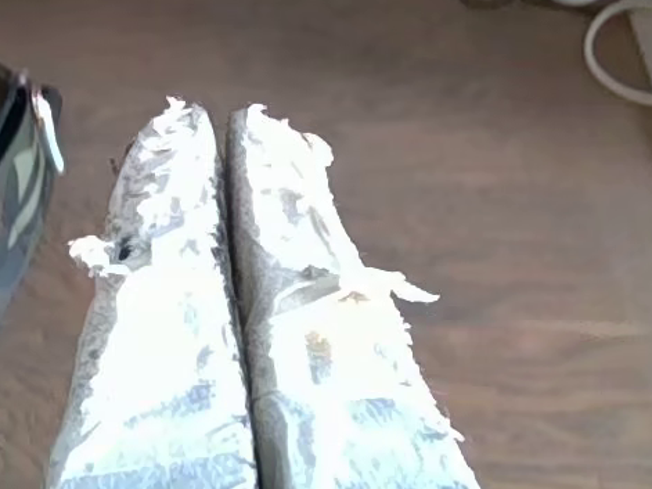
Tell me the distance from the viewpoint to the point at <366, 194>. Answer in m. 0.844 m or so.
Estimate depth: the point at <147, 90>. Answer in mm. About 873 mm from the camera.
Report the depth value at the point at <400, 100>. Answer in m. That's 0.897 m.
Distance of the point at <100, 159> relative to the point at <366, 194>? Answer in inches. I'd say 9.9 in.
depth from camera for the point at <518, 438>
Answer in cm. It's roughly 75.3 cm from the lens.
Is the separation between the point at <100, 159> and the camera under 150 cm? yes
